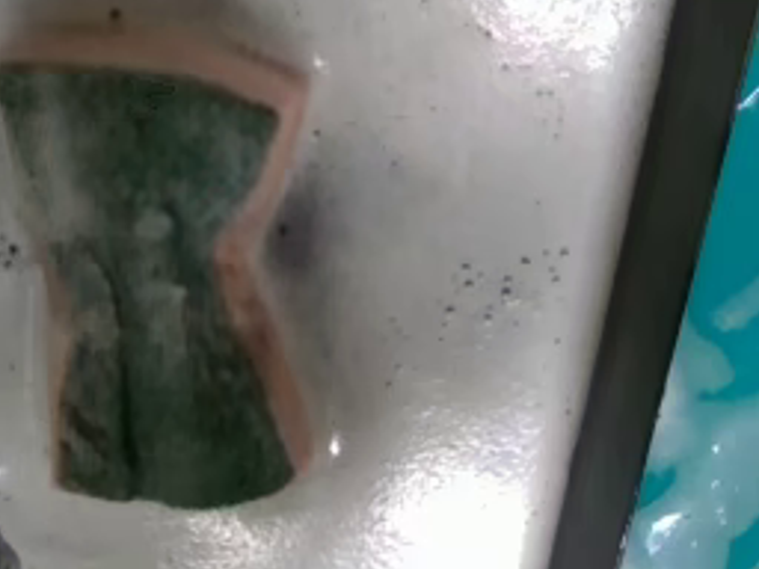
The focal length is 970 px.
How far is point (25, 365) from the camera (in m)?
0.203
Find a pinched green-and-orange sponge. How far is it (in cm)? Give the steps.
Location: (158, 274)
Edges: (150, 27), (154, 501)
Size in the image = sqrt((154 - 150)^2 + (501 - 27)^2) = 474 px
True size ≈ 9.2 cm
Depth = focal length * true size / size in the image = 970 * 9.2 / 474 = 18.8 cm
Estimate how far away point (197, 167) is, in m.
0.171
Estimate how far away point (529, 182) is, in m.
0.198
